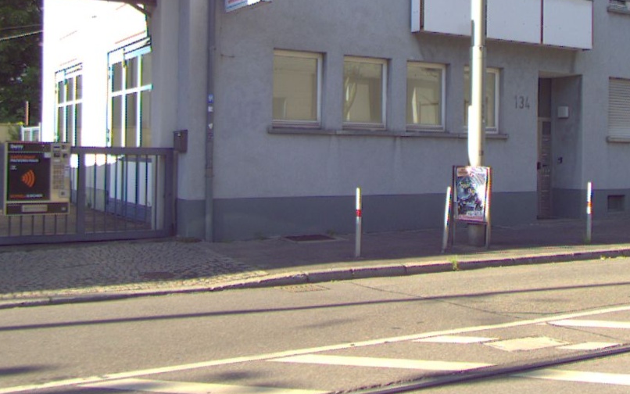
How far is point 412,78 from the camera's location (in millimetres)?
18868

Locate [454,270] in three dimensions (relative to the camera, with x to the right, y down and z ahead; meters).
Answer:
(1.84, 0.93, 10.25)

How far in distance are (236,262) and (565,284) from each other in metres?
4.11

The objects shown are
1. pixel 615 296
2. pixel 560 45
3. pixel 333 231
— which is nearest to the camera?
pixel 615 296

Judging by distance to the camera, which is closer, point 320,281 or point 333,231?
point 320,281

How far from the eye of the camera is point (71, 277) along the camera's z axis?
29.8 ft

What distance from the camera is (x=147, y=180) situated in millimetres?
12714

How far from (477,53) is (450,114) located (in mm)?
2560

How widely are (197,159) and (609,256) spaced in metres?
6.52

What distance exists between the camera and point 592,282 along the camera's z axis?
29.7ft

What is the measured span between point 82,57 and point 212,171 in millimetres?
6905

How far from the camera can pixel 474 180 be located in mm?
12352

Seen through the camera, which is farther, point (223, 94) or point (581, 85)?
point (581, 85)

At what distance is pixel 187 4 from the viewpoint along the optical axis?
12033mm

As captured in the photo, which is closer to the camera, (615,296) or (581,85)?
(615,296)

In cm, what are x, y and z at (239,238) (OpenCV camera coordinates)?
(-121, 62, 1245)

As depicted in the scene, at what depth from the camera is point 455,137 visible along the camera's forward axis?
49.0 ft

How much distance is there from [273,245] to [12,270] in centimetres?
385

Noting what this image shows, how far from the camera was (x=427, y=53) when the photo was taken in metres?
14.4

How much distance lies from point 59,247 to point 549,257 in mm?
7184

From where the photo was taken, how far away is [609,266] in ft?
35.6

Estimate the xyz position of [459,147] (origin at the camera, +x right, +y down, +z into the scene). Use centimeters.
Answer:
(282, -93, 1501)

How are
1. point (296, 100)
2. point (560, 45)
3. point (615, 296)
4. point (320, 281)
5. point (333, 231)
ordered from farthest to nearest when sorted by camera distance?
point (296, 100) → point (560, 45) → point (333, 231) → point (320, 281) → point (615, 296)
